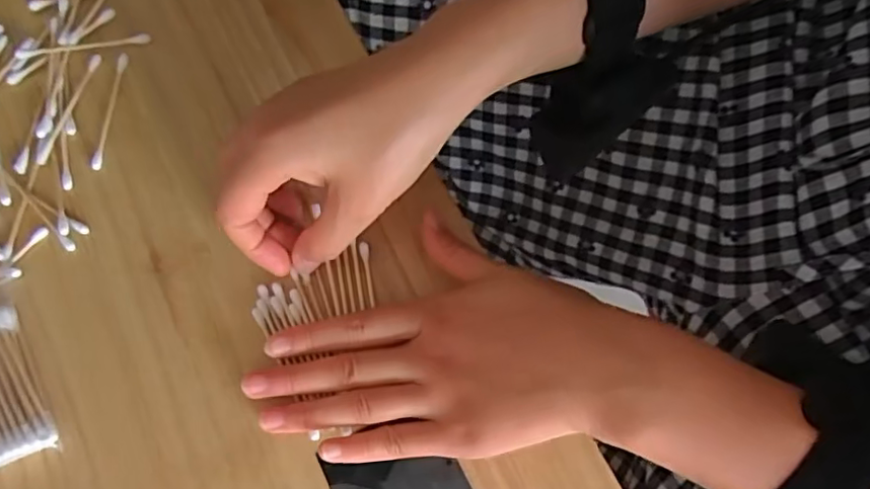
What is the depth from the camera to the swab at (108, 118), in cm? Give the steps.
Opposite edges: (124, 52), (94, 171)
Actual size across the line of sight ≈ 6.8 cm
Size in the image = √((124 − 94)² + (171 − 52)²) = 123 px
Focal length ≈ 610 px
Distance = focal length × actual size ÷ size in the image = 610 × 6.8 ÷ 123 = 33.7 cm
